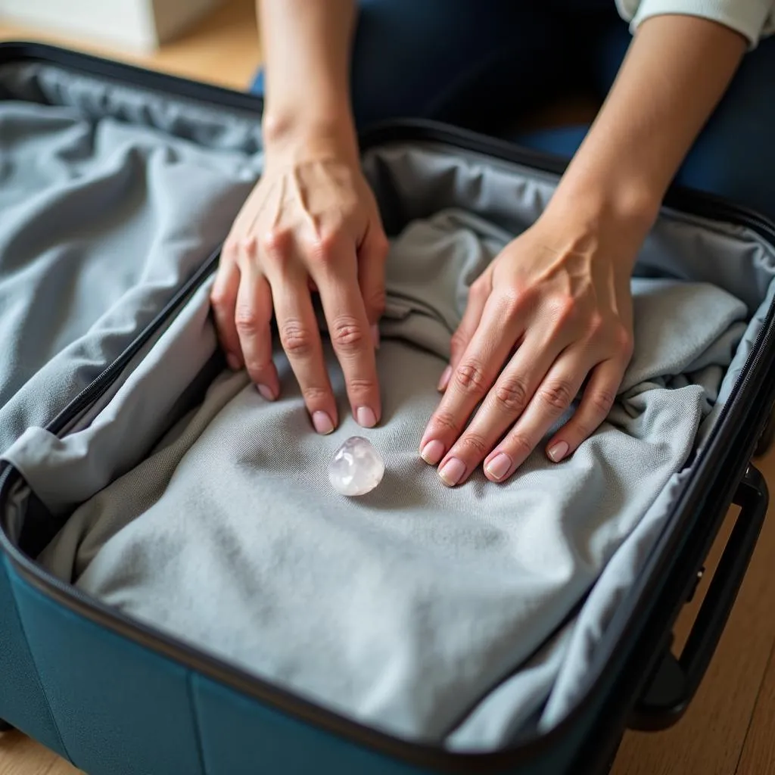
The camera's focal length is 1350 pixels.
- range to point column 483, row 474 (cm): 79.0
- farther one between point column 698, row 211 and the pale pink tumbled stone at column 356, row 467: point column 698, row 211
- the suitcase handle bar at column 709, row 616 observed depth (cm): 73.0
- depth of point column 736, row 30 (cm): 90.0
- point column 431, row 3 depth from viewpoint (cm): 107.9
